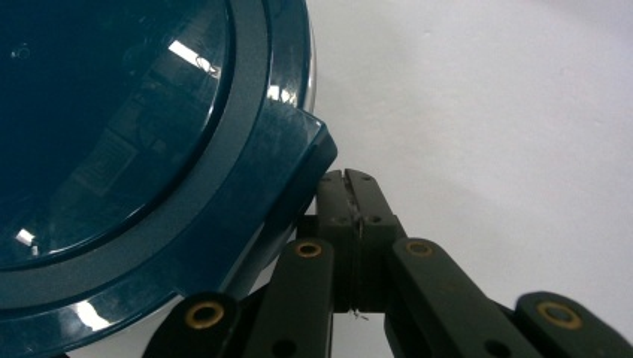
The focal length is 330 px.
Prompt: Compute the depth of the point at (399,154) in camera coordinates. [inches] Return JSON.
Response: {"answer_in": 5.7}

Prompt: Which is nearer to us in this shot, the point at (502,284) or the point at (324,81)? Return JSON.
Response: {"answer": "point at (502,284)"}

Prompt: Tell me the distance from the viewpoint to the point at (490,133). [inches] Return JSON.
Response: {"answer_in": 5.6}

